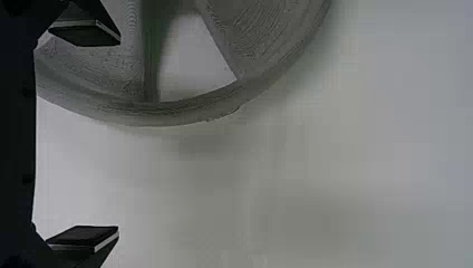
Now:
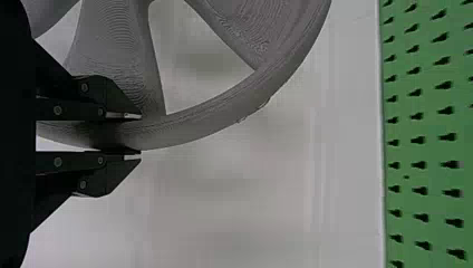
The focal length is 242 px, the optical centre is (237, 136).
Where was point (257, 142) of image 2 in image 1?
[439, 104]
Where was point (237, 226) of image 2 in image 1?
[402, 249]
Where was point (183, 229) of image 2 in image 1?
[312, 246]
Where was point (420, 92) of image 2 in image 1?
out of view
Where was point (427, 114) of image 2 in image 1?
out of view
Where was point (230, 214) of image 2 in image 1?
[390, 229]
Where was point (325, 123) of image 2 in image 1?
out of view
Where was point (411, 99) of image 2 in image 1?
out of view
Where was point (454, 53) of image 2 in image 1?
out of view
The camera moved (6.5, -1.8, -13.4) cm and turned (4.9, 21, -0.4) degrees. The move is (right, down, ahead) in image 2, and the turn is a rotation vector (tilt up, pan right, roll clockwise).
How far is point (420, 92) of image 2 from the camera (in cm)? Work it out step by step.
Match in image 1: out of view, so can't triangulate
Depth by eye ≈ 50.7 cm
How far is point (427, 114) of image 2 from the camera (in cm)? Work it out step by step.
Match in image 1: out of view, so can't triangulate
Depth by eye ≈ 48.1 cm
